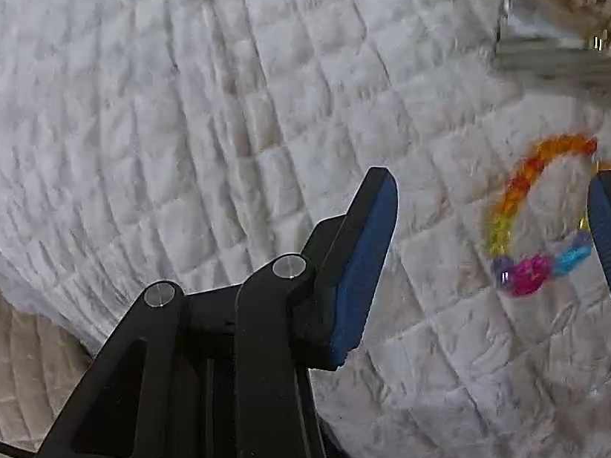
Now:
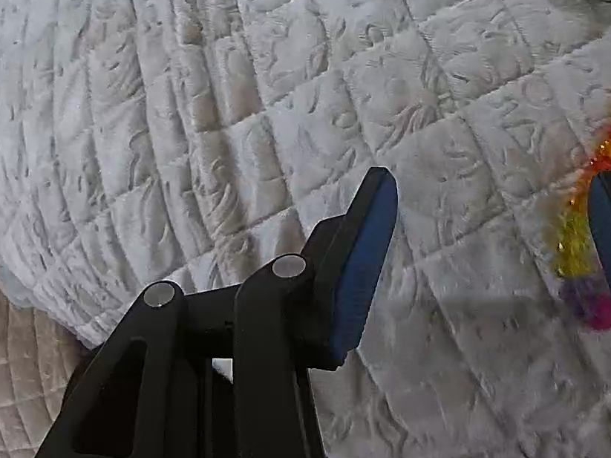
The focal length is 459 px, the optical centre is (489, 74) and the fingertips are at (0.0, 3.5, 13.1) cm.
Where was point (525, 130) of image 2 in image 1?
[468, 160]
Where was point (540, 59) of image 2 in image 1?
[479, 113]
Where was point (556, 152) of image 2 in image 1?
[488, 175]
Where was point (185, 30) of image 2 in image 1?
[224, 82]
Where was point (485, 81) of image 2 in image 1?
[441, 126]
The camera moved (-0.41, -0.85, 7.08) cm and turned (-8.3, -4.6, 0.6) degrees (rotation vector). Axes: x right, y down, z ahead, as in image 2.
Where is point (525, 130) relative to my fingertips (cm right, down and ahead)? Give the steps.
Match in image 1: (468, 160)
Lens distortion: small
Without the rotation = (468, 160) rotated by (8.3, 4.6, -0.6) degrees = (506, 92)
Shift in y = 92 − 130 = -38 px
Pixels from centre = 92 − 74 = 18 px
Depth = (focal length × move down − pixels from centre × move ahead) / shift = (459 × (-0.85) − 18 × 7.08) / (-38) = (-390.15 − 127.44) / (-38) = -517.59 / (-38) = 13.6 cm
Right of the camera = (x − centre x) × depth / focal length = (525 − 489) × 13.6 / 459 = 1.1 cm
Down from the camera = (y − centre y) × depth / focal length = (130 − 74) × 13.6 / 459 = 1.7 cm
Offset = (right, down, depth) − fingertips = (1.1, 1.7, 13.6) − (0.0, 3.5, 13.1) = (1.1, -1.8, 0.5) cm
Between the fingers? maybe
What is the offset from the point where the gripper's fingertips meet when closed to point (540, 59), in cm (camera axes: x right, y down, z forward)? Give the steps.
Match in image 1: (479, 113)
Lens distortion: small
Without the rotation = (479, 113) rotated by (8.3, 4.6, -0.6) degrees = (516, 46)
Shift in x = 516 − 540 = -24 px
Pixels from centre = 516 − 489 = 27 px
Depth = (focal length × move right − pixels from centre × move ahead) / shift = (459 × (-0.41) − 27 × 7.08) / (-24) = (-188.19 − 191.16) / (-24) = -379.35 / (-24) = 15.8 cm
Right of the camera = (x − centre x) × depth / focal length = (540 − 489) × 15.8 / 459 = 1.8 cm
Down from the camera = (y − centre y) × depth / focal length = (59 − 74) × 15.8 / 459 = -0.5 cm
Offset = (right, down, depth) − fingertips = (1.8, -0.5, 15.8) − (0.0, 3.5, 13.1) = (1.8, -4.0, 2.7) cm
Between the fingers? no
